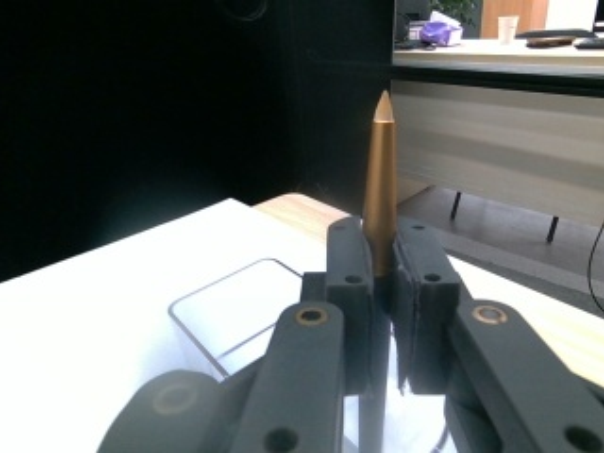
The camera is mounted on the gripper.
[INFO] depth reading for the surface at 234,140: 58 inches.
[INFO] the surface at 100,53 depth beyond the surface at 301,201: 21 inches.
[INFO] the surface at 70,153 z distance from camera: 45 inches.
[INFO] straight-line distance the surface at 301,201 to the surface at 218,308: 16 inches.
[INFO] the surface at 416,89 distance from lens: 59 inches.
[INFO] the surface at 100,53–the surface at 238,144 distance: 19 inches.
